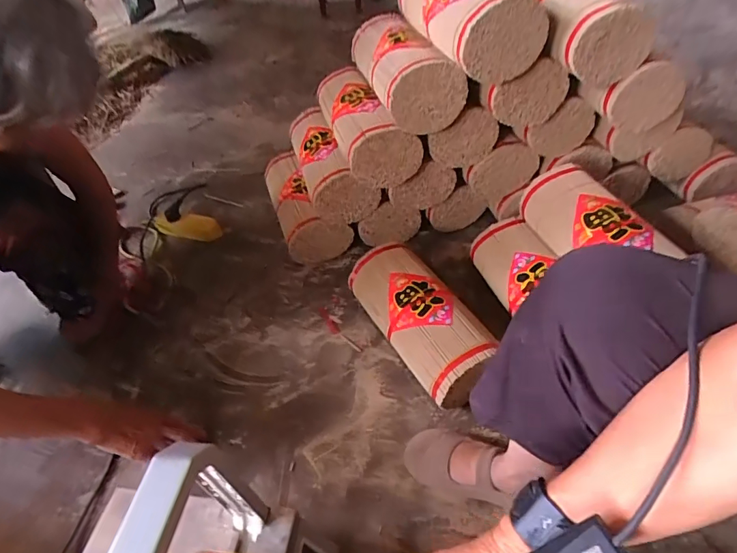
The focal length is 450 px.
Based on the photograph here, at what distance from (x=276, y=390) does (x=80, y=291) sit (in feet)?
1.30

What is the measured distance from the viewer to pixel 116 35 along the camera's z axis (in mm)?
2353

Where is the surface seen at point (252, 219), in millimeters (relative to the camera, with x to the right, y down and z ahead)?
(-304, -150, 1185)

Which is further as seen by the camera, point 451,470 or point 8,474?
point 8,474

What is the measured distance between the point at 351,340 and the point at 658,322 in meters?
0.61

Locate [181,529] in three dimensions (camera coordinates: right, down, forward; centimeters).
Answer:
(-20.9, 28.4, 50.5)

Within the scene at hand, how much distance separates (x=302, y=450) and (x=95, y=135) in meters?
1.55

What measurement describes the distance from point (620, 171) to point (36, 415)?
1.16 m

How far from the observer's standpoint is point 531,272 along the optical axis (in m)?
0.80

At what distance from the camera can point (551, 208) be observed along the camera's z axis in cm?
82.6

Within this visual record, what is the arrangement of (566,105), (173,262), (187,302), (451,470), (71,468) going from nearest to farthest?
(451,470)
(71,468)
(566,105)
(187,302)
(173,262)

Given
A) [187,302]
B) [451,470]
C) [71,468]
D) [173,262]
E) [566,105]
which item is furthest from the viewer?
[173,262]

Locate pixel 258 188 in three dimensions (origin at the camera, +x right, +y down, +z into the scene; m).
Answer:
(-0.318, -0.256, 1.308)

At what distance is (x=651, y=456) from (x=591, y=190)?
0.60 m

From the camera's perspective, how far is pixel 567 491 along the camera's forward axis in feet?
1.02

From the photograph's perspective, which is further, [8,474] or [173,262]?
[173,262]

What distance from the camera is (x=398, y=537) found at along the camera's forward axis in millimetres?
617

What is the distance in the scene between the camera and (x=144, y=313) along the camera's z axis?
980mm

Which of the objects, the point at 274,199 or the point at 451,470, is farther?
the point at 274,199

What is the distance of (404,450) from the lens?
2.316 feet

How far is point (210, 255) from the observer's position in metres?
1.11

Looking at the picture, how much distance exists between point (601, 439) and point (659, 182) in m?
0.96

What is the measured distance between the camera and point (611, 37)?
2.322 feet
